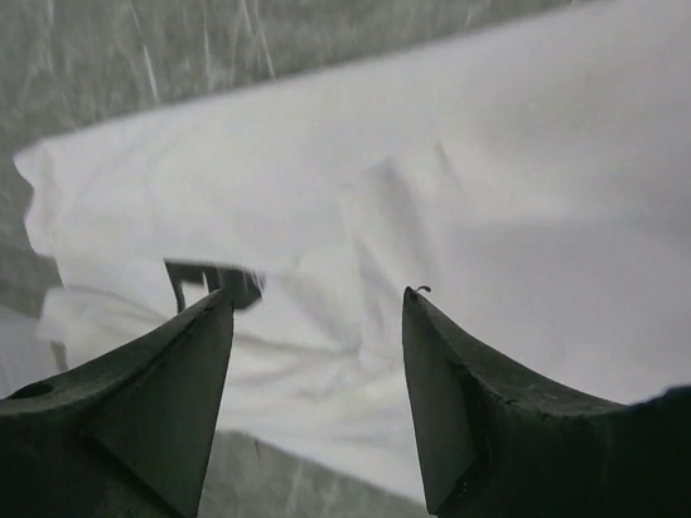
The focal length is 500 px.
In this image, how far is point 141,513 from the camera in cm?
8.2

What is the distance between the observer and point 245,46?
26.3cm

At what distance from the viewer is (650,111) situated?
165mm

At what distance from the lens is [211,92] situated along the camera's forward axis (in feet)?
0.952

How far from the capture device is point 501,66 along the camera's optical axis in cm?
18.8

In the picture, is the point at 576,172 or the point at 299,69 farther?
the point at 299,69

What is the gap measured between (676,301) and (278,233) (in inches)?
7.51

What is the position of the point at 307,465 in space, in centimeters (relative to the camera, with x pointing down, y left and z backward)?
(14.1, 2.7, -34.1)

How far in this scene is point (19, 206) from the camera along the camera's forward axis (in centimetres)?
52.5

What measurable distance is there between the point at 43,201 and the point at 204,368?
41.3cm

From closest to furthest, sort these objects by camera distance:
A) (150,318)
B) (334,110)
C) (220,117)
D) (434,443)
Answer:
(434,443)
(334,110)
(220,117)
(150,318)

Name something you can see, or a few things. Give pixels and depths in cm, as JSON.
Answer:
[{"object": "white shirt", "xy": [487, 168], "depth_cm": 20.2}]

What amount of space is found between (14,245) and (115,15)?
367 mm

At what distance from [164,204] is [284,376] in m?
0.150

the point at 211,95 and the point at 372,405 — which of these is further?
the point at 211,95

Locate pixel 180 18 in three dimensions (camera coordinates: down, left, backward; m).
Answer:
(-0.144, 0.099, -0.287)

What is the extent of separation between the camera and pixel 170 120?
31.6 cm

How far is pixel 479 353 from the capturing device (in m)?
0.097
